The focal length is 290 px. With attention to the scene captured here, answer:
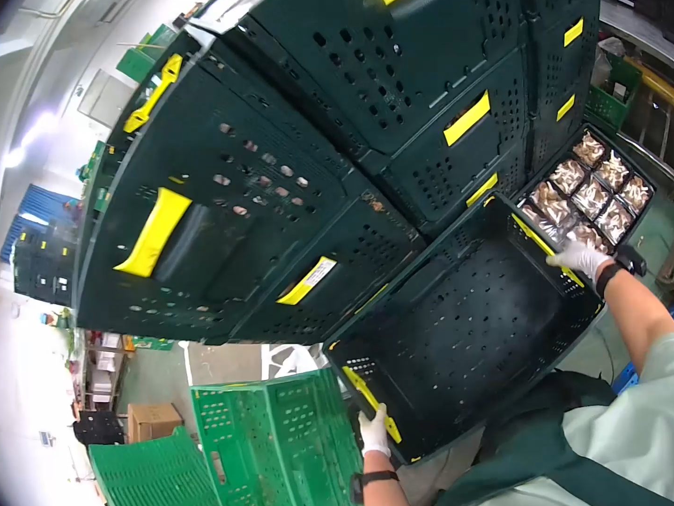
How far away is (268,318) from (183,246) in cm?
25.8

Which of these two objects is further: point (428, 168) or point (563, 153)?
point (563, 153)

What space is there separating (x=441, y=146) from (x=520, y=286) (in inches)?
22.59

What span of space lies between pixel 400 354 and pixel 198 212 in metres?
0.796

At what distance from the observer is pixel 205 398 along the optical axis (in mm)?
810

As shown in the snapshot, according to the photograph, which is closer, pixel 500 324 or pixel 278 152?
pixel 278 152

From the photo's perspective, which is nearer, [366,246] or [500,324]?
[366,246]

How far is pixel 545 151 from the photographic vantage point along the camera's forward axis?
694mm

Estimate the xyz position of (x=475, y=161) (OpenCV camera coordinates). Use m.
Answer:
(0.290, -0.199, 0.542)

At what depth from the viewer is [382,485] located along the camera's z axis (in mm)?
393

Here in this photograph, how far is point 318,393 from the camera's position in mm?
742

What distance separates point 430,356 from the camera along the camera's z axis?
0.853 meters

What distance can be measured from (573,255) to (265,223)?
0.539 m

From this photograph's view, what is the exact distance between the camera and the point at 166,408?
238.6cm

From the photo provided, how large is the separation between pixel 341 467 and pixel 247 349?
4.484ft

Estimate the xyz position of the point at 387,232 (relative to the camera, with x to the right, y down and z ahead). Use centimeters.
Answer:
(9.4, -3.7, 52.8)

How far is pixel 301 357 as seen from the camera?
159.5 cm

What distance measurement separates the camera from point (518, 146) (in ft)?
1.944

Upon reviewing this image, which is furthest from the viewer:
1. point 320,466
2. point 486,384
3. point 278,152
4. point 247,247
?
point 486,384

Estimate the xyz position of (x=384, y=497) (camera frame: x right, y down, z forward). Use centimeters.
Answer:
(6.7, 43.5, 37.0)

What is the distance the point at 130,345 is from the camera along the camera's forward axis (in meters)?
3.043

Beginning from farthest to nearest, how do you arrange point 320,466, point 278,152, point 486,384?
point 486,384
point 320,466
point 278,152

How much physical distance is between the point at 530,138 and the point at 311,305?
2.272 ft
